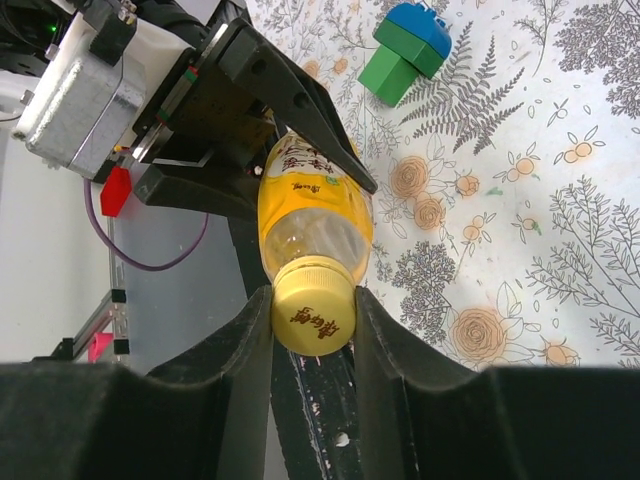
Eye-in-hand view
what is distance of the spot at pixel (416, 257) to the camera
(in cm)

33.6 cm

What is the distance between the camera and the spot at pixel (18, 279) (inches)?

77.2 in

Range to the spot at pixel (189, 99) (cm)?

18.4 cm

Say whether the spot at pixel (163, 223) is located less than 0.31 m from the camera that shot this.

Nope

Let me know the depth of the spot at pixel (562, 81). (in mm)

274 mm

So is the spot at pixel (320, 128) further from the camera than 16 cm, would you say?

Yep

